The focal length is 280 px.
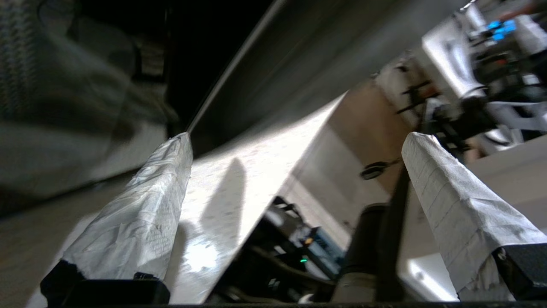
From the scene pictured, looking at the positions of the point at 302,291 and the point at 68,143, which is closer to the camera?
the point at 68,143

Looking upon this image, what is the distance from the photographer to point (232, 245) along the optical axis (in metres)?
0.21

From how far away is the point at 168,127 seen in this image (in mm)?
211

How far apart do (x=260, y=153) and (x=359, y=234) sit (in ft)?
1.22

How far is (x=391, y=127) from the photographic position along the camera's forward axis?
2215 millimetres

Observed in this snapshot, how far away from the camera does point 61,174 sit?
16.2cm

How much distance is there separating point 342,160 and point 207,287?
5.120 feet

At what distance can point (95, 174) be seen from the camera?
172mm

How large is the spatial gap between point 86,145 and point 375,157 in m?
1.91

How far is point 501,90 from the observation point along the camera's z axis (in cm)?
55.6

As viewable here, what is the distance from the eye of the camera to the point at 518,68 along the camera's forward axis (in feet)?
1.75

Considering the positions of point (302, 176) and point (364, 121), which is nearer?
point (302, 176)

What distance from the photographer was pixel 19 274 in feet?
0.45

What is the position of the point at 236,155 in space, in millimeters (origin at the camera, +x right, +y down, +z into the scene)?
(-32, -2, 240)

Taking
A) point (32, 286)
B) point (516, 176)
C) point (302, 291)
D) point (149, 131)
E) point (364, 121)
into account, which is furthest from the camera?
point (364, 121)

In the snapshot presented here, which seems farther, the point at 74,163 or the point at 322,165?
the point at 322,165

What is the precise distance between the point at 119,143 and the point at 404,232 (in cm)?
40.7

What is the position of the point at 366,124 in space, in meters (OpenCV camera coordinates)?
(0.675, -0.246, 2.006)

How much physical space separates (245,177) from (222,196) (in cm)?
2.8

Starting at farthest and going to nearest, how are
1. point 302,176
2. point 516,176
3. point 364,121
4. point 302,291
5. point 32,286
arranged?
point 364,121, point 302,176, point 302,291, point 516,176, point 32,286

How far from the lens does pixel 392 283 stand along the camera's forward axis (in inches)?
14.87

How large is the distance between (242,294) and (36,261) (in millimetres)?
765

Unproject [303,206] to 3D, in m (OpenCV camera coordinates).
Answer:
(0.144, 0.232, 1.350)
